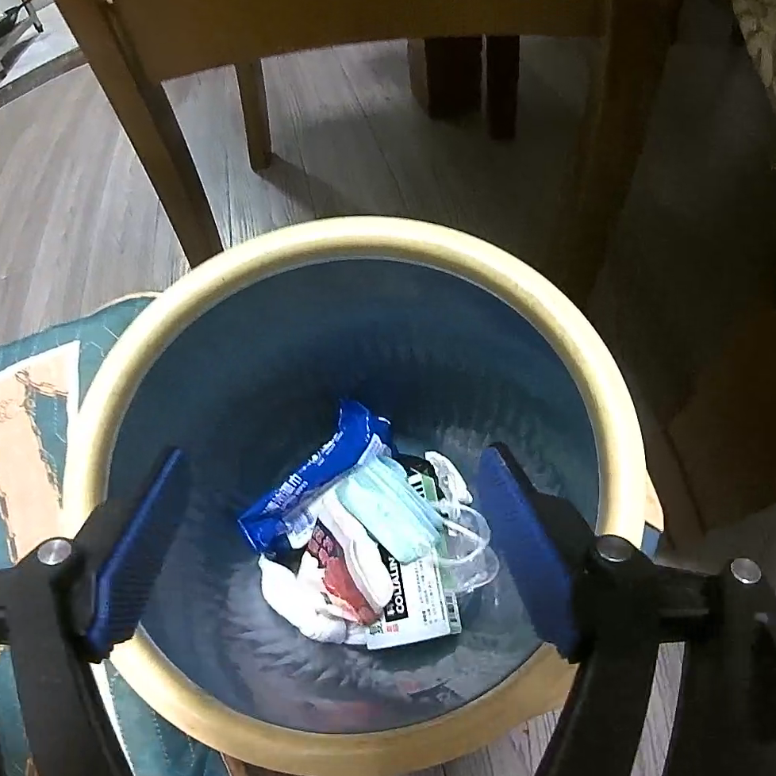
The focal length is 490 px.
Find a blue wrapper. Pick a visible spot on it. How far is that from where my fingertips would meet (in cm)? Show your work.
Where the fingertips would meet: at (339, 467), depth ~ 12.9 cm
Blue wrapper: at (263, 524), depth ~ 33.6 cm
Forward = object depth - fingertip depth = 33.6 - 12.9 = 20.7 cm
Right of the fingertips ~ -5.4 cm
Down from the fingertips ~ 10.4 cm
Straight-line distance = sqrt(forward**2 + right**2 + down**2) = sqrt(20.7**2 + (-5.4)**2 + 10.4**2) = 23.8 cm
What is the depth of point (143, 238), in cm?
68.2
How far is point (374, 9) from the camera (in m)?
0.23
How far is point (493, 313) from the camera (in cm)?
24.2
